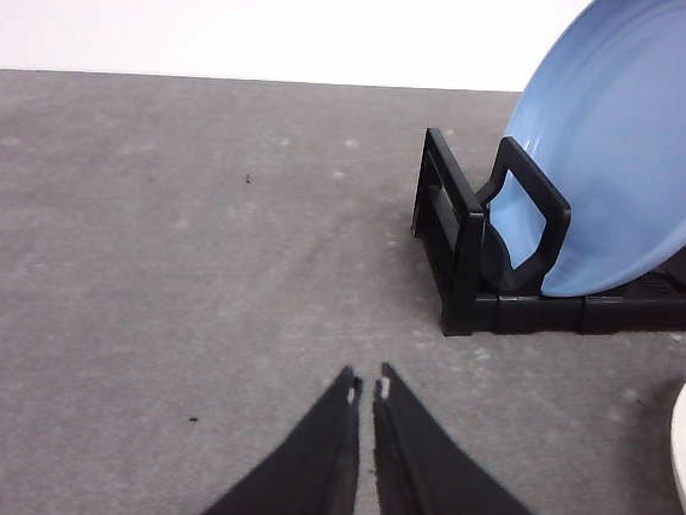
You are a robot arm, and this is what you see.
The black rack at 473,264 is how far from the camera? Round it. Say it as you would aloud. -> Twenty-nine centimetres
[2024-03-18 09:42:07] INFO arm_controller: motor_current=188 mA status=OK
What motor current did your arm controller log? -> The arm controller logged a motor current of 188 mA.
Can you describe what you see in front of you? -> I see a grey surface with a blue plate standing in a black rack on the right, part of a white object at the right edge, and dark gripper fingers at the bottom.
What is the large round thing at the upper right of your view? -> A blue plate
